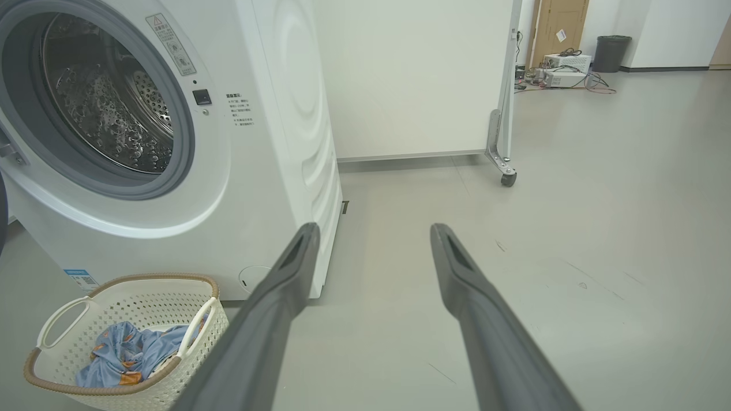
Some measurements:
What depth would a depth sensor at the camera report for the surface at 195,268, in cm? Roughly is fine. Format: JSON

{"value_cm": 58}

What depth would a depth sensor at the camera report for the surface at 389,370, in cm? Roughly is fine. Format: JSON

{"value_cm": 50}

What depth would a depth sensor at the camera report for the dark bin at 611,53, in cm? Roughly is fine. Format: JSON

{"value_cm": 237}

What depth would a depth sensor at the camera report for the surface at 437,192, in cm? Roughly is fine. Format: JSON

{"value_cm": 104}

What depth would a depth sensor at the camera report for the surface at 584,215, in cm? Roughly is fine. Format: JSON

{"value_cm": 84}

